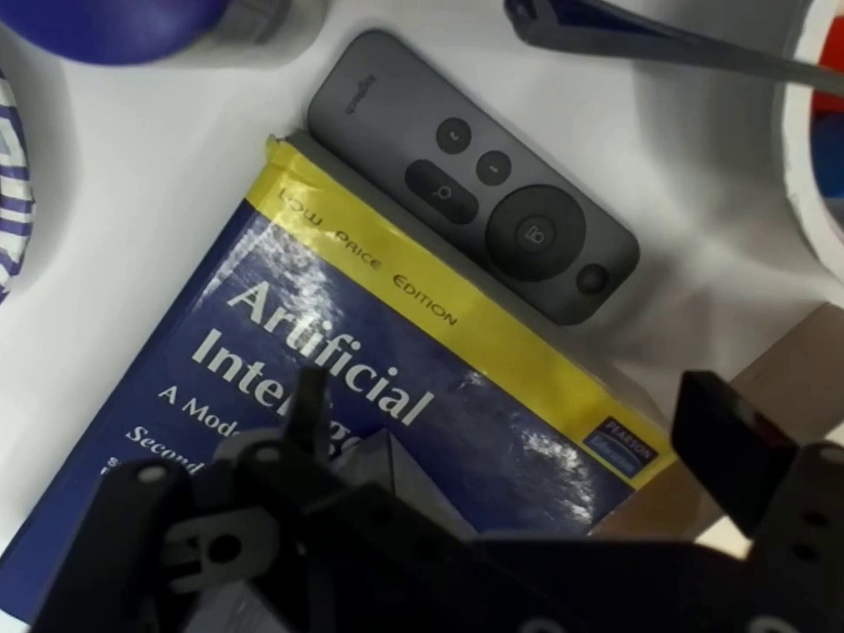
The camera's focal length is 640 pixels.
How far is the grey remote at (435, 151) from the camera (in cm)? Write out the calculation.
Real size ~ 13.8 cm
Endpoints: (332, 70), (613, 291)
Apparent size = sqrt((613 - 332)**2 + (291 - 70)**2) = 357 px
Depth = focal length * real size / apparent size = 640 * 13.8 / 357 = 24.7 cm
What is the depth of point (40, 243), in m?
0.264
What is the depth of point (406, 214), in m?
0.240
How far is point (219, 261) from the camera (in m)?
0.219
